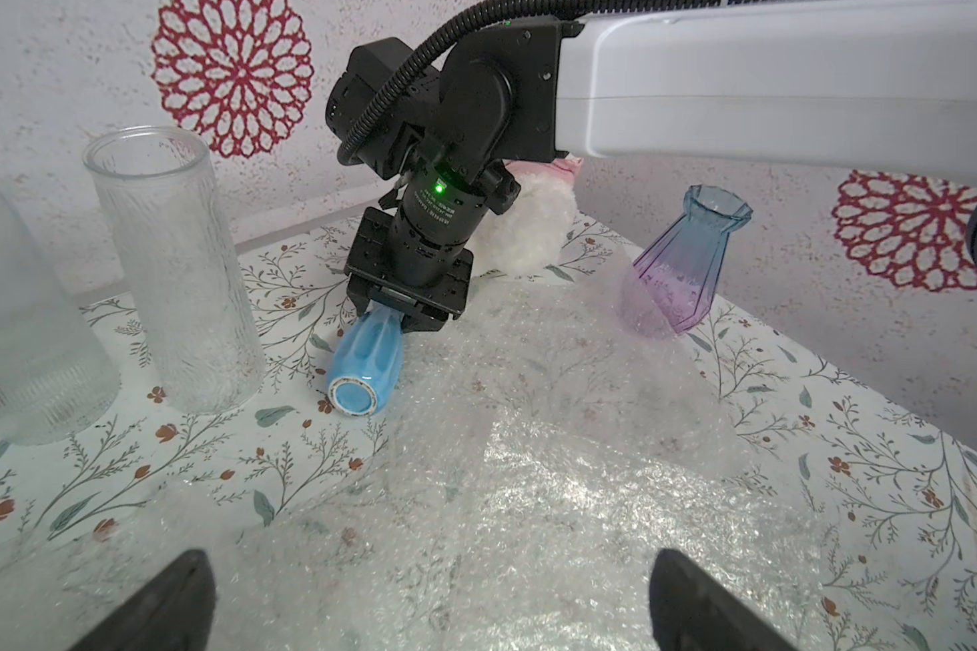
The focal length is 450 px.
For alignment with the bubble wrap at (x=444, y=593), how should the TCP move across and up or down in its own frame? A rough figure will do.

0 centimeters right, 20 centimeters down

How far is it, along the gripper's heading, from the fingertips to the bubble wrap at (x=444, y=593)? A rough figure will do.

13 centimeters

